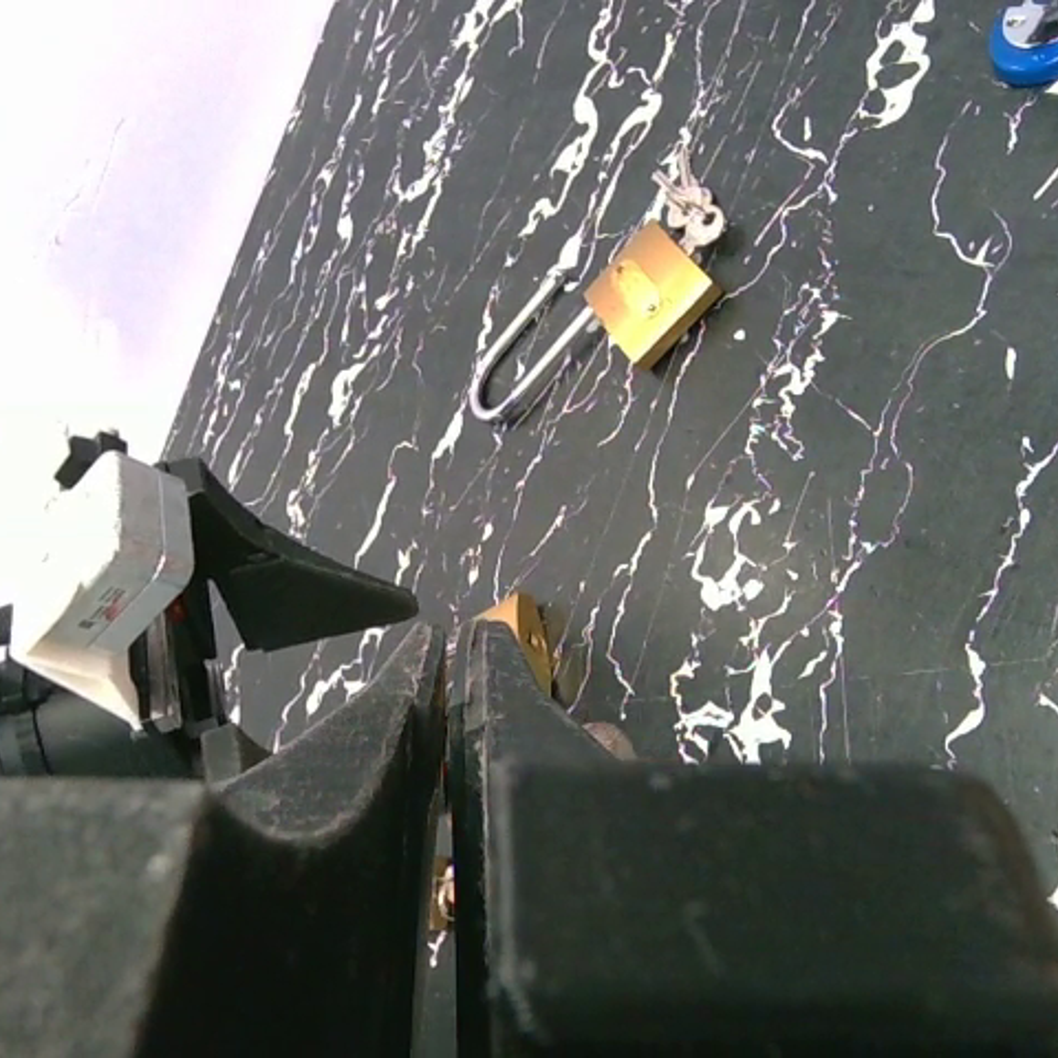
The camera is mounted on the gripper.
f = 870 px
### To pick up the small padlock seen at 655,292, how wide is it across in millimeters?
45 mm

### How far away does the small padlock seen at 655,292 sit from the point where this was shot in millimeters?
357 mm

